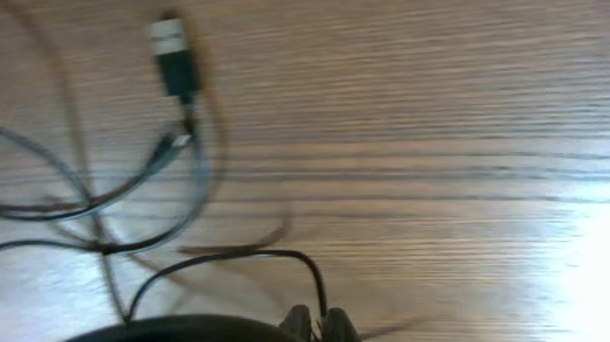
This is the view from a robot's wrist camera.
[request] I'd like the distance from the camera to the spot at pixel x=21, y=56.
A: 204mm
B: 436mm
[reply] A
[request] Roughly how far is the spot at pixel x=433, y=89 from the spot at pixel x=21, y=56 in the actual scene?
A: 336mm
B: 183mm
[reply] B
[request] i need the depth for the spot at pixel x=433, y=89
A: 174mm
B: 261mm
[reply] A
[request] What's the depth to the spot at pixel x=18, y=95?
A: 213mm
B: 452mm
[reply] A
